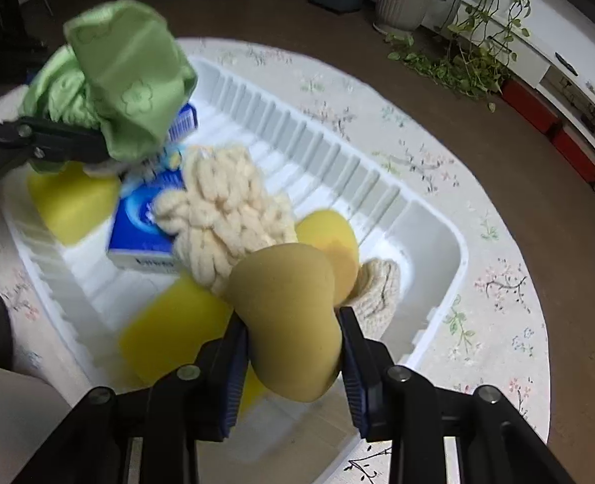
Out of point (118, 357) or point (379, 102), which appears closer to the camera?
point (118, 357)

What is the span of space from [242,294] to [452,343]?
141 millimetres

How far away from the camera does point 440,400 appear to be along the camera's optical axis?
0.223 feet

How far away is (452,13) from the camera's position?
3.467 feet

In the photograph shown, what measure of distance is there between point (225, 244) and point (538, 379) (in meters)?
0.234

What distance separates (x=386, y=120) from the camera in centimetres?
25.1

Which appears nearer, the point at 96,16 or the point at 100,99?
the point at 96,16

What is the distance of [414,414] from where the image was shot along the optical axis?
0.196ft

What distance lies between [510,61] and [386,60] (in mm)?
608

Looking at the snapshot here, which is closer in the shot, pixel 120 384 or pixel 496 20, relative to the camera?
pixel 120 384

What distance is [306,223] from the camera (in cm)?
15.1

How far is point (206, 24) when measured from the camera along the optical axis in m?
1.191

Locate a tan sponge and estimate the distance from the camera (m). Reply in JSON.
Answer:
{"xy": [288, 316], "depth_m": 0.087}

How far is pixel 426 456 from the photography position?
4.7 cm

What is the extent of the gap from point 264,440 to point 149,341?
0.074m

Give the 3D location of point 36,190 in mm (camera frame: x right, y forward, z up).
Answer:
(-166, 142, 33)

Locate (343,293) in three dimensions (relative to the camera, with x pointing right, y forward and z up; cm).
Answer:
(2.2, 14.4, -2.4)

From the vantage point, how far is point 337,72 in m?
0.276

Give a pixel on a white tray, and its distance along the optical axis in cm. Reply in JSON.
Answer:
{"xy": [437, 252], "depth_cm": 17.6}
